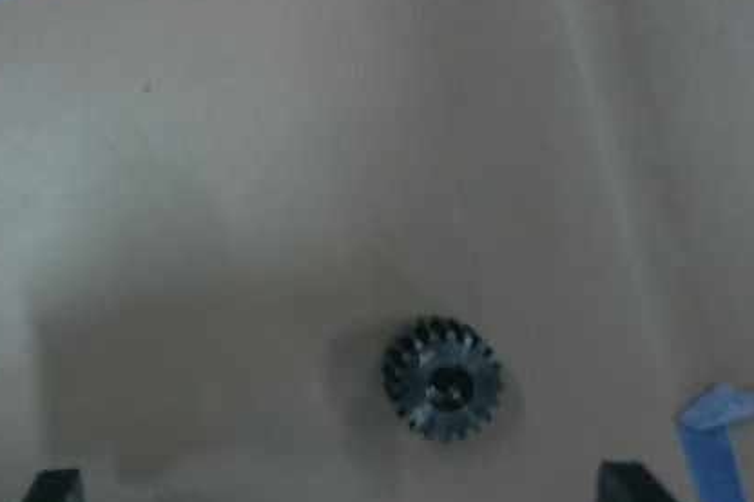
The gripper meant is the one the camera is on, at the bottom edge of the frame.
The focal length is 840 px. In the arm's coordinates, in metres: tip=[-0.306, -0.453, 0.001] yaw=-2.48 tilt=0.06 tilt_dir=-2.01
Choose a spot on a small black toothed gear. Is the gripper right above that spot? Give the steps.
Small black toothed gear: pixel (439, 370)
Where the gripper would land: (328, 460)
Offset right in the picture ≈ 0.022 m
Offset up in the picture ≈ 0.020 m
Picture right, in the arm's axes = (cos(yaw), sin(yaw)) = (cos(-2.48), sin(-2.48)) = (-0.789, -0.614)
Picture up, in the arm's axes = (-sin(yaw), cos(yaw)) = (0.614, -0.789)
Move = offset right × picture right + offset up × picture up = 0.022 × (-0.789, -0.614) + 0.020 × (0.614, -0.789) = (-0.005, -0.029) m
Target = tip + move = (-0.306, -0.453) + (-0.005, -0.029) = (-0.311, -0.482) m
Distance to move = √((-0.005)² + (-0.029)²) = 0.029 m
Lined up (within 0.02 m)? 0.029 ≥ 0.02, so no
